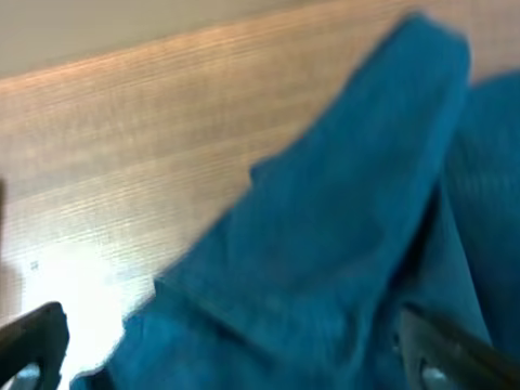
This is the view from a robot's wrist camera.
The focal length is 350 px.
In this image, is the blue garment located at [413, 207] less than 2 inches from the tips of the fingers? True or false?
False.
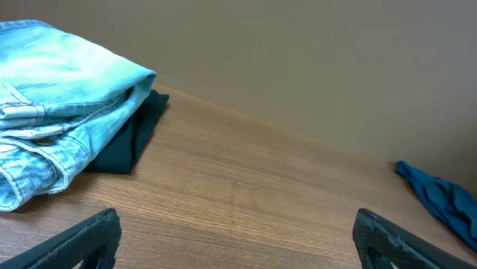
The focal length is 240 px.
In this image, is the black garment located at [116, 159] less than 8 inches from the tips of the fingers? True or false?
False.
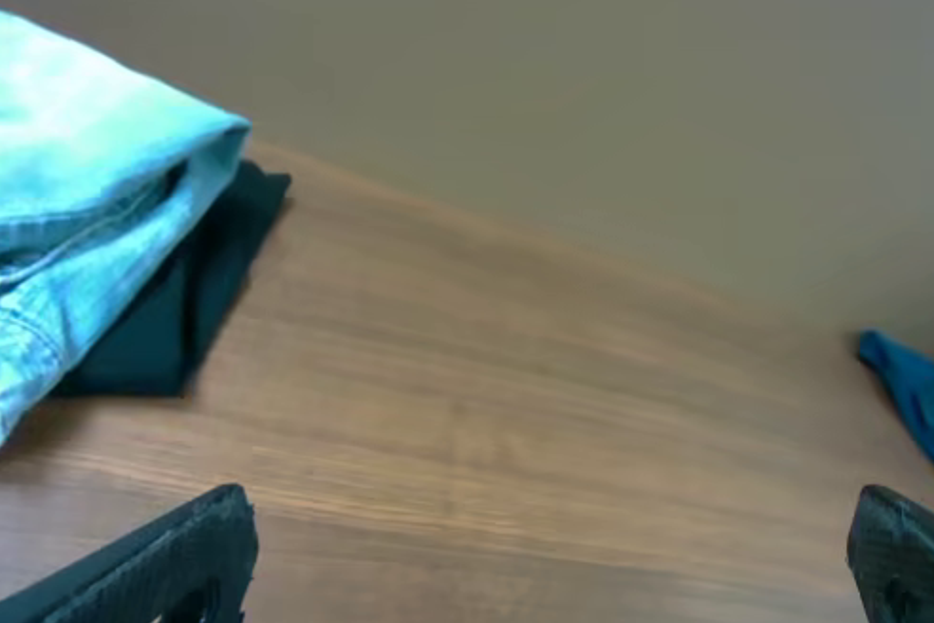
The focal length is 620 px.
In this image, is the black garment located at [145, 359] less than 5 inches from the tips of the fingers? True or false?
False.
